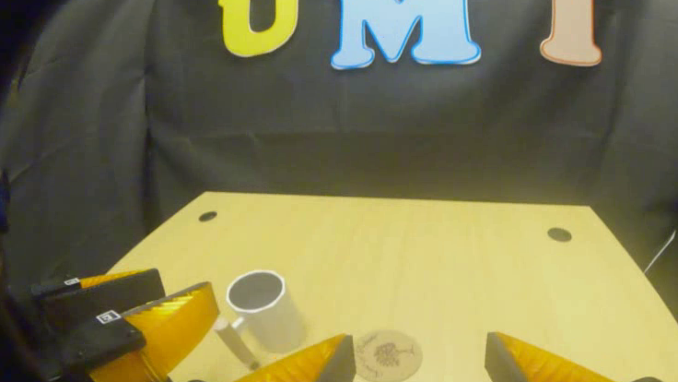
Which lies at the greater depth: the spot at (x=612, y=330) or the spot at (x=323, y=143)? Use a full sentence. Ranking the spot at (x=612, y=330) and the spot at (x=323, y=143) by depth, the farther comes out as the spot at (x=323, y=143).
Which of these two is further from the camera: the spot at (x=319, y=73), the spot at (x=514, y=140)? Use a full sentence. Of the spot at (x=319, y=73) and the spot at (x=514, y=140), the one with the larger depth is the spot at (x=319, y=73).
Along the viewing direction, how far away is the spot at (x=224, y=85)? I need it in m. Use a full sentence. The camera sees the spot at (x=224, y=85) at a depth of 0.789m.
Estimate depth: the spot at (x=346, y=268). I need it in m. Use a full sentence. The camera sees the spot at (x=346, y=268) at a depth of 0.429m.
